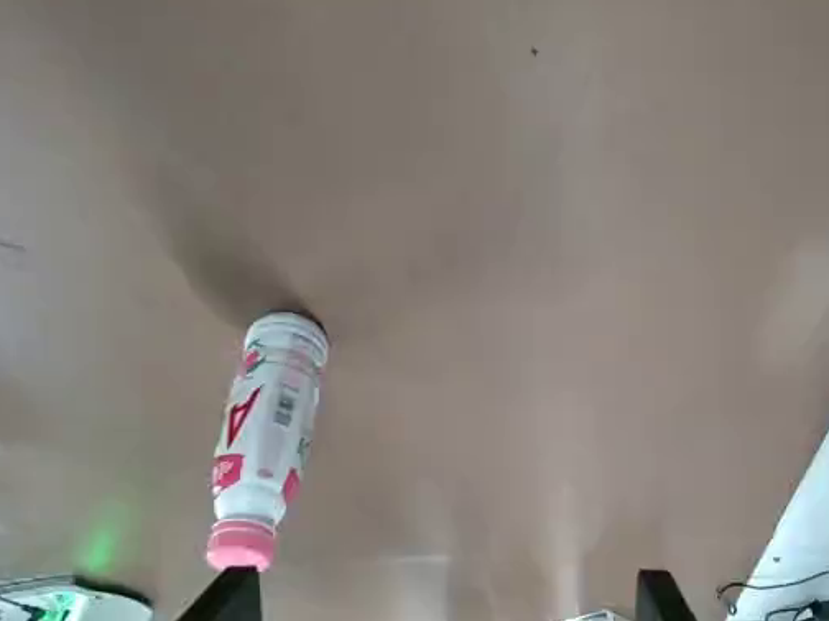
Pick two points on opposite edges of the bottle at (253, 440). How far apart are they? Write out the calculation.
Actual size ≈ 6.0 cm
Endpoints: (221, 434), (307, 452)
Apparent size = √((307 − 221)² + (452 − 434)²) = 88 px
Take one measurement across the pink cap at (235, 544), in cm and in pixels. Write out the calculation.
Actual size ≈ 4.0 cm
Endpoints: (208, 543), (274, 546)
Apparent size = √((274 − 208)² + (546 − 543)²) = 66 px
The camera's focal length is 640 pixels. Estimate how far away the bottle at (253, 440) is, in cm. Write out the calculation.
Depth = focal length × actual size / apparent size = 640 × 6.0 / 88 = 43.6 cm
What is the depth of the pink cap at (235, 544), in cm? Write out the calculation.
Depth = focal length × actual size / apparent size = 640 × 4.0 / 66 = 38.8 cm
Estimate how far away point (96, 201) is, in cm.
43.5
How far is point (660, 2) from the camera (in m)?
0.346
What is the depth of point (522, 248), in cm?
47.5
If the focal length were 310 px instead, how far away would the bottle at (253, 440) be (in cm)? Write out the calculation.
Depth = focal length × actual size / apparent size = 310 × 6.0 / 88 = 21.1 cm
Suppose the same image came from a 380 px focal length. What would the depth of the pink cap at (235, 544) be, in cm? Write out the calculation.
Depth = focal length × actual size / apparent size = 380 × 4.0 / 66 = 23.0 cm
